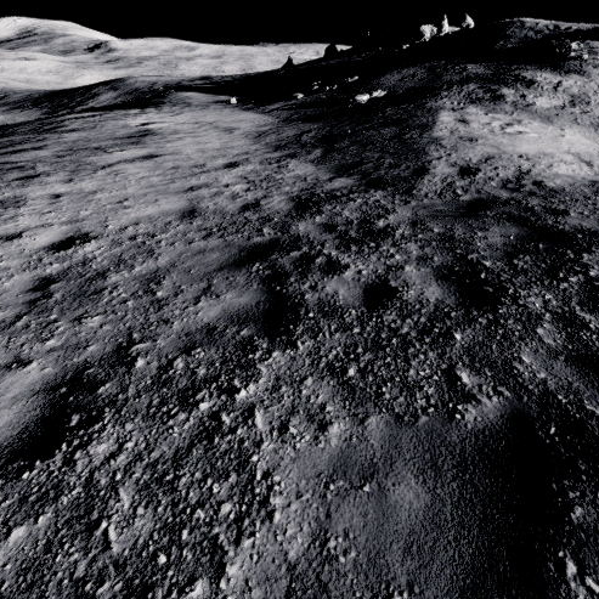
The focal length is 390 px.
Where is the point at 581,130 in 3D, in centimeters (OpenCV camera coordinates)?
(997, -597, 1443)

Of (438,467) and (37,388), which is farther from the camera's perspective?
(37,388)

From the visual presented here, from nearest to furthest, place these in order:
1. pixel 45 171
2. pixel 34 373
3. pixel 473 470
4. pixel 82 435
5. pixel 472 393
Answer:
pixel 473 470
pixel 82 435
pixel 472 393
pixel 34 373
pixel 45 171

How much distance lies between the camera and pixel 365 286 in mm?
4520

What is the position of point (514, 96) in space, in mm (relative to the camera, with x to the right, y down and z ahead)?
(9674, -9139, 18285)

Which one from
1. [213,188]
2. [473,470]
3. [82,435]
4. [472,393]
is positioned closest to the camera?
[473,470]

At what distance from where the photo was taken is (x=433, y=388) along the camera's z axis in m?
2.99

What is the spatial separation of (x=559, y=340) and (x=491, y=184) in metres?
5.86

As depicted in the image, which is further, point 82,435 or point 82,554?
point 82,435

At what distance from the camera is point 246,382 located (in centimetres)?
311

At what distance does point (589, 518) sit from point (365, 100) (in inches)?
901

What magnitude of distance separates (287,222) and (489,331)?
3.92m

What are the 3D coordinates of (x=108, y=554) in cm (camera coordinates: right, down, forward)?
(-99, 133, 195)

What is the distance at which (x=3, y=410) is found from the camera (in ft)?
9.38

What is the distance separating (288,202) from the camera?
25.4ft

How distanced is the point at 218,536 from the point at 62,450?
1298 mm

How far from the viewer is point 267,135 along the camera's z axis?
1522 centimetres

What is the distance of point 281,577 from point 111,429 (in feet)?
5.14

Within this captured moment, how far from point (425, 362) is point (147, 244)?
4528mm

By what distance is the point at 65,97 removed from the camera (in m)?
65.3

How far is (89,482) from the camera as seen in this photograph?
2.31 meters

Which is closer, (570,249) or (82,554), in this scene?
(82,554)

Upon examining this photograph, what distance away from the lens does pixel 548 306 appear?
155 inches
